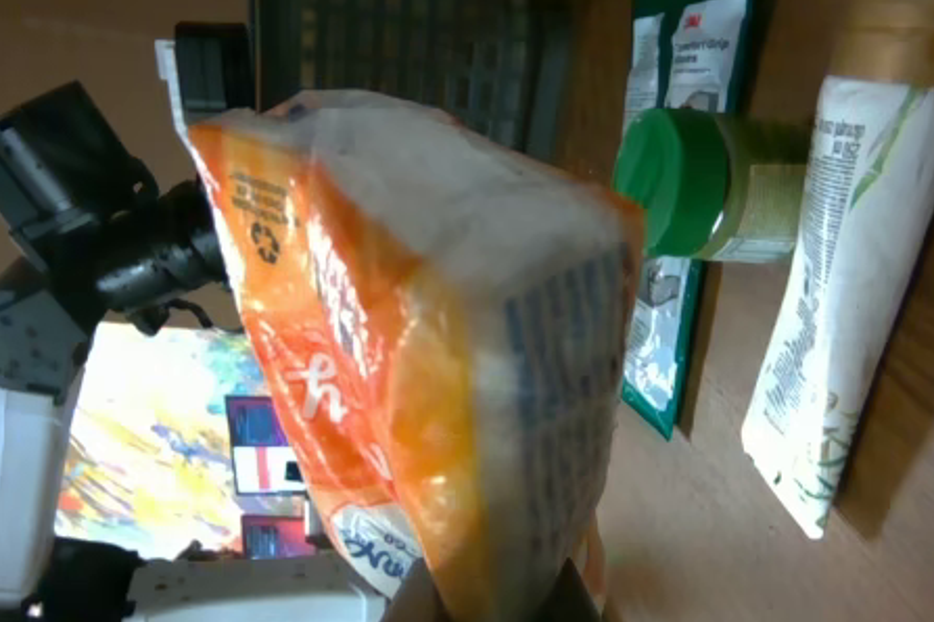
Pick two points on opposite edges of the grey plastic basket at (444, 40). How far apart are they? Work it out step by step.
Physical size ~ 27.9 cm
Opposite edges: (250, 19), (563, 76)
Size in the image = sqrt((563 - 250)**2 + (76 - 19)**2) = 318 px
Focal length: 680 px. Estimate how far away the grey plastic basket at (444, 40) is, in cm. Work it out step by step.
Distance from the camera = focal length * physical size / size in the image = 680 * 27.9 / 318 = 59.7 cm
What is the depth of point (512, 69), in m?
0.618
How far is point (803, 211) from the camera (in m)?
0.276
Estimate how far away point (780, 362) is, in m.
0.309
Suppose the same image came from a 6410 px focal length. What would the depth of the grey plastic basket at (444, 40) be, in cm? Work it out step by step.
Distance from the camera = focal length * physical size / size in the image = 6410 * 27.9 / 318 = 562.4 cm
